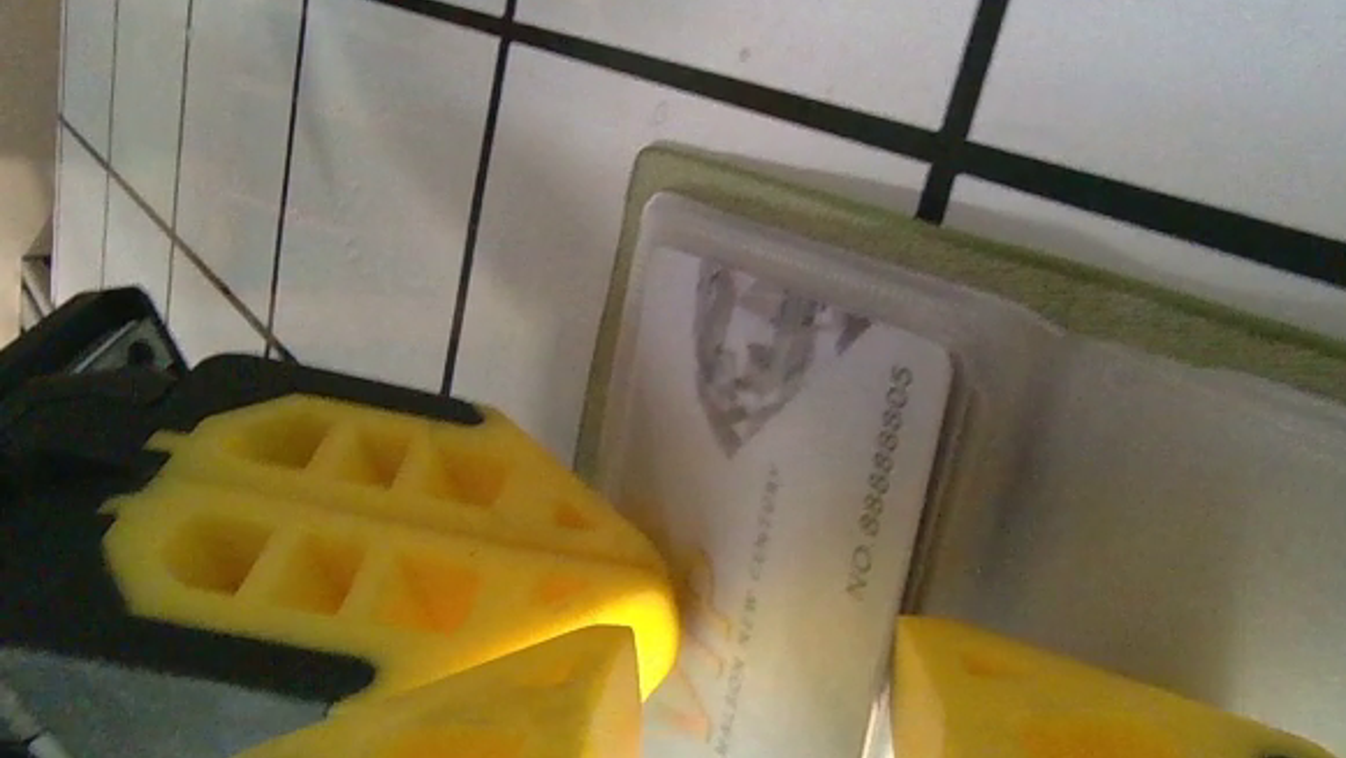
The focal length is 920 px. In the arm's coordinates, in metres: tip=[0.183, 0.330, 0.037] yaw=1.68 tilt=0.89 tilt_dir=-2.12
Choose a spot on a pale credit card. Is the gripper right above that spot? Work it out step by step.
Pale credit card: at (774, 416)
Going straight down, the gripper lands at: (832, 644)
Gap right in the picture ≈ -0.007 m
Gap up in the picture ≈ 0.025 m
Picture right, in the arm's axes = (cos(yaw), sin(yaw)) = (cos(1.68), sin(1.68)) = (-0.109, 0.994)
Picture up, in the arm's axes = (-sin(yaw), cos(yaw)) = (-0.994, -0.109)
Move = gap right * picture right + gap up * picture up = -0.007 * (-0.109, 0.994) + 0.025 * (-0.994, -0.109) = (-0.024, -0.010) m
Target = tip + move = (0.183, 0.330) + (-0.024, -0.010) = (0.159, 0.320) m
Length of the move = sqrt((-0.024)^2 + (-0.010)^2) = 0.026 m
Lined up (within 0.02 m)? 0.026 >= 0.02, so no
